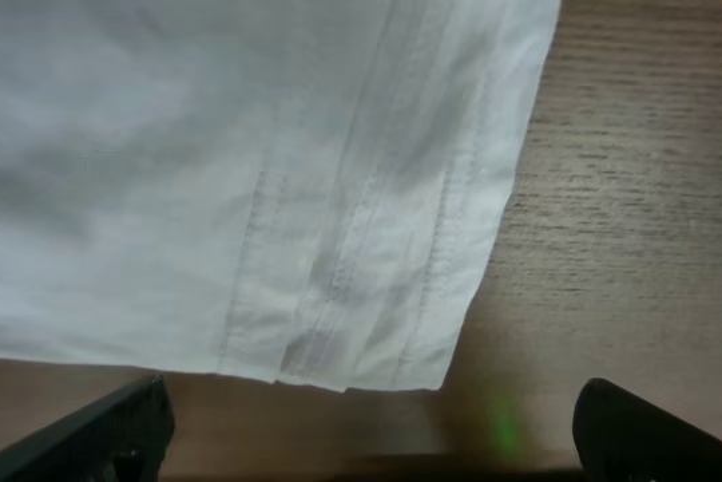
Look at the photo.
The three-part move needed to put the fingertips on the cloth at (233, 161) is 4 cm left, 4 cm up and 4 cm forward.
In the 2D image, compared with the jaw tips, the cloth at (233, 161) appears higher.
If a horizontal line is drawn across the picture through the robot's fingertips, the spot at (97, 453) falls below it.
